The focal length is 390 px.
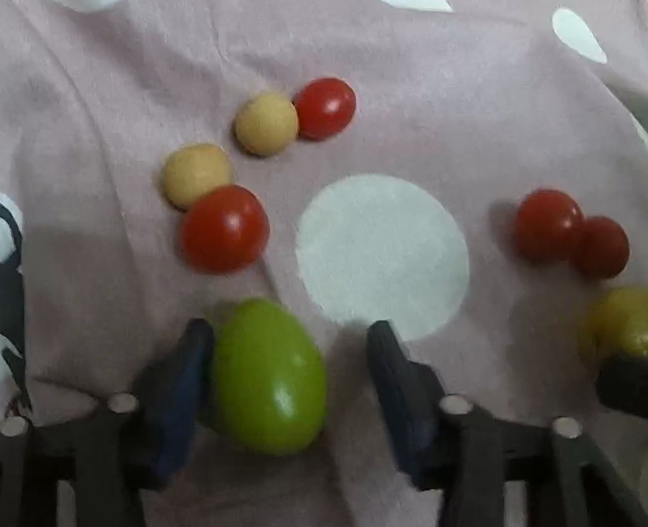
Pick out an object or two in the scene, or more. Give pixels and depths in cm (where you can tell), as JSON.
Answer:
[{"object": "green fruit", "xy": [269, 376], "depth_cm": 9.2}, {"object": "yellow-green fruit", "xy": [627, 324]}, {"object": "pink dotted cloth", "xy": [359, 10], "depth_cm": 17.2}]

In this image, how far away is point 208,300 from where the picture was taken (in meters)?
0.128

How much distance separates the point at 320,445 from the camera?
4.38 inches

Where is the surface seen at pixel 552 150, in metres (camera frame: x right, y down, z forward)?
(0.122, -0.057, 0.173)

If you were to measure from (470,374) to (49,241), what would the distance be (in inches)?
5.58

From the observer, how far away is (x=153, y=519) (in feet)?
0.293

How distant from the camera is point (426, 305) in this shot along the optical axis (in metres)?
0.138

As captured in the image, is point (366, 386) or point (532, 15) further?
point (532, 15)

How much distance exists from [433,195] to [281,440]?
11.7cm

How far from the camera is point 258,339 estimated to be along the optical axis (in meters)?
0.097

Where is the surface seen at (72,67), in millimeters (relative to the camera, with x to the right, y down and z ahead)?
(-99, -76, 114)

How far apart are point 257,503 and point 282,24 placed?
0.192 m

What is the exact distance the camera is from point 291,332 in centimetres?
10.2

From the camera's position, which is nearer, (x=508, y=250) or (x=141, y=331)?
(x=141, y=331)

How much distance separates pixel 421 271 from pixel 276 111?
8.4 cm

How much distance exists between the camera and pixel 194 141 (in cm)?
14.8

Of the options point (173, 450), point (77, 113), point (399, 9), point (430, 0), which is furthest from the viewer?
point (430, 0)

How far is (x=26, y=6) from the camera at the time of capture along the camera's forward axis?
9.4cm
